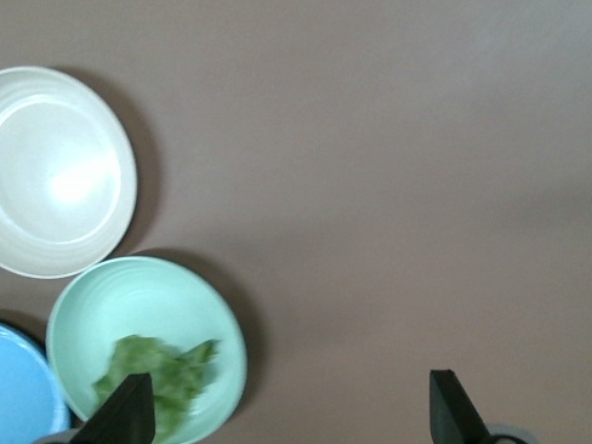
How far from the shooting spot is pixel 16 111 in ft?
1.487

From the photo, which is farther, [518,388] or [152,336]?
[152,336]

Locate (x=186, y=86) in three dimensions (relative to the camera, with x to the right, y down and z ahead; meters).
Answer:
(-0.099, -0.123, 0.428)

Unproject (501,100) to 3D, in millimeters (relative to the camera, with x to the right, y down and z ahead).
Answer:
(175, -104, 385)

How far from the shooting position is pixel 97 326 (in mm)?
482

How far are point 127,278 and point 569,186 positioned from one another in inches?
16.21

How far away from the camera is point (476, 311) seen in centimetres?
42.4

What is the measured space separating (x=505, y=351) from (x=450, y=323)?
0.185 ft

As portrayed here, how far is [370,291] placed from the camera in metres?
0.437

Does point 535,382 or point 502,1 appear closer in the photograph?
point 502,1

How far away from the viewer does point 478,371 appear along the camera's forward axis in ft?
1.422

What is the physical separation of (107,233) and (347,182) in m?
0.231

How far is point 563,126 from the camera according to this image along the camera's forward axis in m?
0.381

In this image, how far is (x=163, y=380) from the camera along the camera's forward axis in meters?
0.465

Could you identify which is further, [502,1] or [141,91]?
[141,91]

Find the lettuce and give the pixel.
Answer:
(157, 381)

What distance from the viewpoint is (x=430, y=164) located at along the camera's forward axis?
406 millimetres

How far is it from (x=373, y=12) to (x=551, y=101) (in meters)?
0.168
